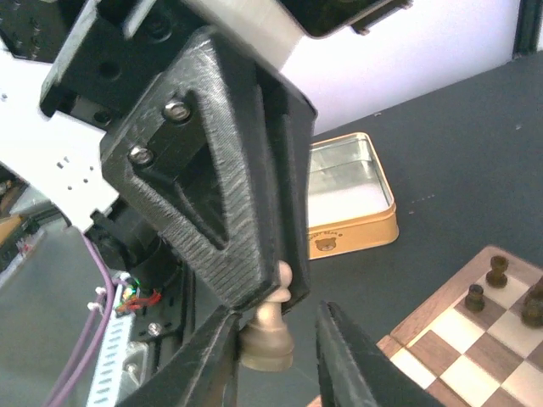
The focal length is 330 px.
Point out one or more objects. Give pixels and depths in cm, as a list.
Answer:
- cream pawn [267,326]: 8.4 cm

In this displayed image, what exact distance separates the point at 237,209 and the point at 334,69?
25.68 inches

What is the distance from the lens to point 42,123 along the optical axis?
35.2cm

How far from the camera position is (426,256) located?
1.243ft

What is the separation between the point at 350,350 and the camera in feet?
0.208

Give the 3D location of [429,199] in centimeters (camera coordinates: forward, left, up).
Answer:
(44.0, -21.5, 0.6)

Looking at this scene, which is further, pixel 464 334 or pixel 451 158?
pixel 451 158

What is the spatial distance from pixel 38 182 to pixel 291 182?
35.6 cm

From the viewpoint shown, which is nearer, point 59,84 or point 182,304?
point 59,84

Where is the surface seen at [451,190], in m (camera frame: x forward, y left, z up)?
(0.439, -0.245, 0.019)

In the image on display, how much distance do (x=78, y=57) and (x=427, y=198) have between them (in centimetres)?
43.7

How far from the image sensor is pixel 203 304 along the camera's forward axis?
1.425 feet

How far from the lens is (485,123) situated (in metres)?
0.518

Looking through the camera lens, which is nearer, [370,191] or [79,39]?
[79,39]

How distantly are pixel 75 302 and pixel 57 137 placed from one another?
0.291 meters

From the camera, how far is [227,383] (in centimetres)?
7.9

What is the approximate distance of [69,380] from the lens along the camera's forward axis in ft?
1.339

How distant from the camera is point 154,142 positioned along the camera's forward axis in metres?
0.110
